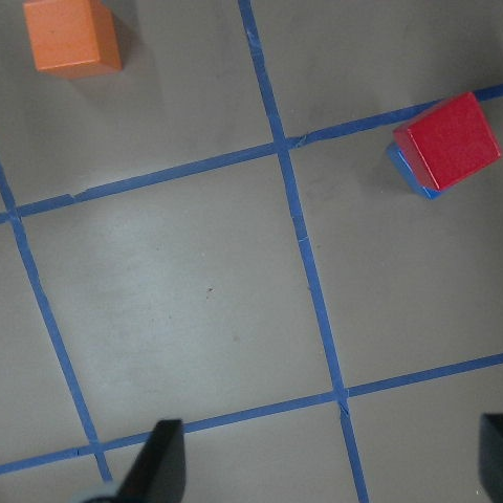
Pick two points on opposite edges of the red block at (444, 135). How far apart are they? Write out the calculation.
Physical span ≈ 5.2 cm
Edge pixels: (430, 109), (466, 176)
Apparent span = √((466 - 430)² + (176 - 109)²) = 76 px
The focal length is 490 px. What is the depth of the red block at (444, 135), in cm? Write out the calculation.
Distance = focal length × physical span / apparent span = 490 × 5.2 / 76 = 33.5 cm
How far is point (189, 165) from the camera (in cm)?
42.3
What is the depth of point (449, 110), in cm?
32.5
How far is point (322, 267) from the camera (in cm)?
44.1
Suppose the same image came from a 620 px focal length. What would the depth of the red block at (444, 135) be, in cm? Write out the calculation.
Distance = focal length × physical span / apparent span = 620 × 5.2 / 76 = 42.4 cm
